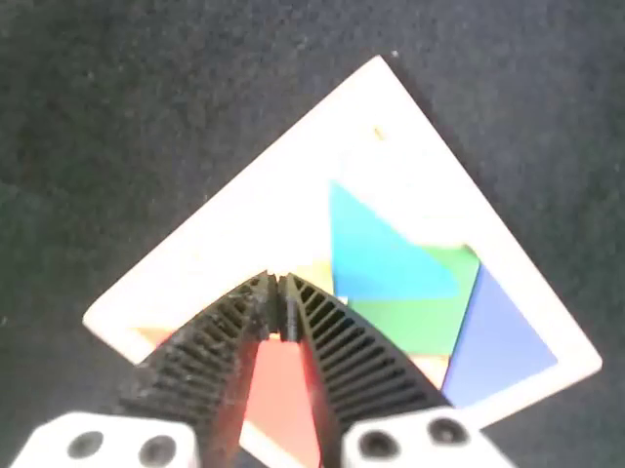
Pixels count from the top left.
[request] For this image, is point (221, 210) less than 9 cm away from the camera?
[reply] No
[request] What's the camera depth reading for the light blue triangle at (375, 253)? No need to be exact.
[reply] Estimated at 14 cm.
[request] The red triangle at (277, 381) — depth? No need to be exact.
[reply] Somewhere near 16 cm.
[request] Distance, the square pale wooden tray at (225, 210) to the red triangle at (277, 381)? No need to be exact.
[reply] It comes to 7 cm.
[request] Which is further into the scene, point (82, 372) or the square pale wooden tray at (225, 210)?
[reply] I think point (82, 372).
[request] Depth-wise, point (116, 170) or point (609, 422): which comes first?
[reply] It's point (116, 170).
[request] Point (439, 133) is further than point (52, 448) by how much? No need to be exact.
[reply] About 6 cm.
